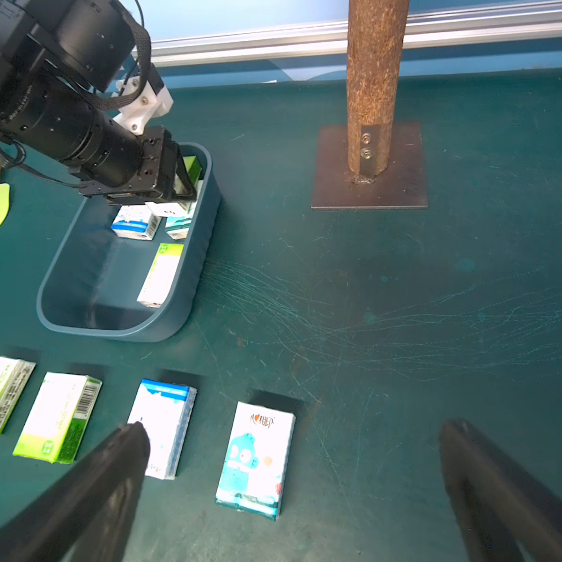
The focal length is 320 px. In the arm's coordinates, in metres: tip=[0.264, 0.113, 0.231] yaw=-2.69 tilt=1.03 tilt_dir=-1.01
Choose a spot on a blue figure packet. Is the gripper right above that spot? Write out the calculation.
Blue figure packet: pixel (256, 460)
Spot straight below the gripper: (332, 466)
Error right in the picture ≈ -0.063 m
Error up in the picture ≈ 0.003 m
Picture right, in the arm's axes = (cos(yaw), sin(yaw)) = (cos(-2.69), sin(-2.69)) = (-0.900, -0.436)
Picture up, in the arm's axes = (-sin(yaw), cos(yaw)) = (0.436, -0.900)
Move = error right × picture right + error up × picture up = -0.063 × (-0.900, -0.436) + 0.003 × (0.436, -0.900) = (0.058, 0.025) m
Goal = tip + move = (0.264, 0.113) + (0.058, 0.025) = (0.322, 0.138) m
Distance to move = √(0.058² + 0.025²) = 0.063 m
Lined up (within 0.02 m)? 0.063 ≥ 0.02, so no
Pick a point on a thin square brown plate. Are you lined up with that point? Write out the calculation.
Thin square brown plate: pixel (369, 189)
Spot straight below the gripper: (332, 466)
Error right in the picture ≈ 0.069 m
Error up in the picture ≈ 0.293 m
Picture right, in the arm's axes = (cos(yaw), sin(yaw)) = (cos(-2.69), sin(-2.69)) = (-0.900, -0.436)
Picture up, in the arm's axes = (-sin(yaw), cos(yaw)) = (0.436, -0.900)
Move = error right × picture right + error up × picture up = 0.069 × (-0.900, -0.436) + 0.293 × (0.436, -0.900) = (0.066, -0.294) m
Goal = tip + move = (0.264, 0.113) + (0.066, -0.294) = (0.330, -0.181) m
Distance to move = √(0.066² + (-0.294)²) = 0.301 m
Lined up (within 0.02 m)? 0.301 ≥ 0.02, so no
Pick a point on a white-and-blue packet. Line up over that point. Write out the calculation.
White-and-blue packet: pixel (163, 429)
Spot straight below the gripper: (332, 466)
Error right in the picture ≈ -0.156 m
Error up in the picture ≈ 0.027 m
Picture right, in the arm's axes = (cos(yaw), sin(yaw)) = (cos(-2.69), sin(-2.69)) = (-0.900, -0.436)
Picture up, in the arm's axes = (-sin(yaw), cos(yaw)) = (0.436, -0.900)
Move = error right × picture right + error up × picture up = -0.156 × (-0.900, -0.436) + 0.027 × (0.436, -0.900) = (0.152, 0.044) m
Goal = tip + move = (0.264, 0.113) + (0.152, 0.044) = (0.416, 0.157) m
Distance to move = √(0.152² + 0.044²) = 0.158 m
Lined up already (within 0.02 m)? 0.158 ≥ 0.02, so no
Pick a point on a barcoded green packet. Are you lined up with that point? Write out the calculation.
Barcoded green packet: pixel (58, 419)
Spot straight below the gripper: (332, 466)
Error right in the picture ≈ -0.272 m
Error up in the picture ≈ 0.035 m
Picture right, in the arm's axes = (cos(yaw), sin(yaw)) = (cos(-2.69), sin(-2.69)) = (-0.900, -0.436)
Picture up, in the arm's axes = (-sin(yaw), cos(yaw)) = (0.436, -0.900)
Move = error right × picture right + error up × picture up = -0.272 × (-0.900, -0.436) + 0.035 × (0.436, -0.900) = (0.260, 0.087) m
Goal = tip + move = (0.264, 0.113) + (0.260, 0.087) = (0.524, 0.200) m
Distance to move = √(0.260² + 0.087²) = 0.274 m
Lined up (within 0.02 m)? 0.274 ≥ 0.02, so no
